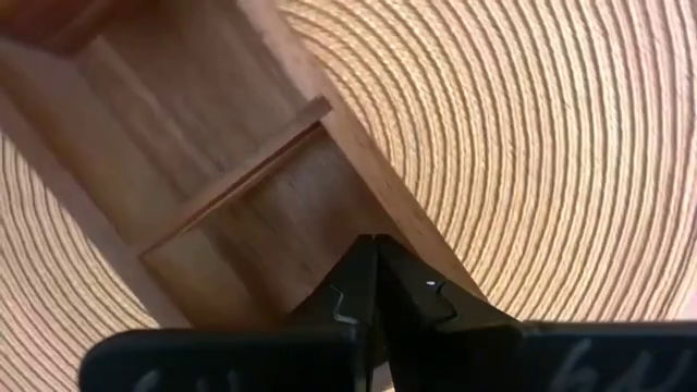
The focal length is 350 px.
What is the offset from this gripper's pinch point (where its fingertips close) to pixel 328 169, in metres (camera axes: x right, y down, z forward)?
(-0.017, -0.028, 0.027)

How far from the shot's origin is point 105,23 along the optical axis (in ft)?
0.434

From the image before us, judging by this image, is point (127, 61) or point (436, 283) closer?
point (436, 283)

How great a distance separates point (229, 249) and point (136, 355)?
0.112 meters

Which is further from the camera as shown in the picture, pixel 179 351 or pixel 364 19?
pixel 364 19

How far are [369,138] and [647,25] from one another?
11.2cm

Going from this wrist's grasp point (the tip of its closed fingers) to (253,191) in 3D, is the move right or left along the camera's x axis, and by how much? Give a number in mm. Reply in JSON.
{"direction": "left", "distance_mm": 47}

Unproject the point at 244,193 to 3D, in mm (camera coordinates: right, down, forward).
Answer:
(-39, -1, 138)

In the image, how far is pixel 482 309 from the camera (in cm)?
6.3

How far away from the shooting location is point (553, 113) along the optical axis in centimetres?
13.6

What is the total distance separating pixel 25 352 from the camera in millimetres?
157

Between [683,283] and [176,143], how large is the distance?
0.211m

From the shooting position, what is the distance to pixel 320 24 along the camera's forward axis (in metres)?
0.136

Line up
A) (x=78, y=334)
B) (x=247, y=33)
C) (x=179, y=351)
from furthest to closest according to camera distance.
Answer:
(x=78, y=334), (x=247, y=33), (x=179, y=351)

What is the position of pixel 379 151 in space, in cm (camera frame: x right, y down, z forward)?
(1.3, -1.7, 13.6)

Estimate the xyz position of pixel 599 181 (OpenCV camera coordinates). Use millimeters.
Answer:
(101, -5, 139)

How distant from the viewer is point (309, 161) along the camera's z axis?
0.445 feet

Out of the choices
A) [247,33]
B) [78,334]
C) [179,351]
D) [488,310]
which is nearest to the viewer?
[179,351]

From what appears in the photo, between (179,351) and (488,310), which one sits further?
(488,310)

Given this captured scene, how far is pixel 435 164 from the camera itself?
0.459 ft

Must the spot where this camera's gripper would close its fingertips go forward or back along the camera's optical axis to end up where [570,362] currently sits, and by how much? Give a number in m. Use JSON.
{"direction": "back", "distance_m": 0.074}

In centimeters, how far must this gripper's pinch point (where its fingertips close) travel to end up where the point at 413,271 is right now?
3.0

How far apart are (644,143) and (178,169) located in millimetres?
182

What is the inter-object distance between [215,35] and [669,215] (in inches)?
7.50

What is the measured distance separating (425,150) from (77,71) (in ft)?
0.457

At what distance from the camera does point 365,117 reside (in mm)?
139

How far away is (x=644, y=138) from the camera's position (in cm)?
13.6
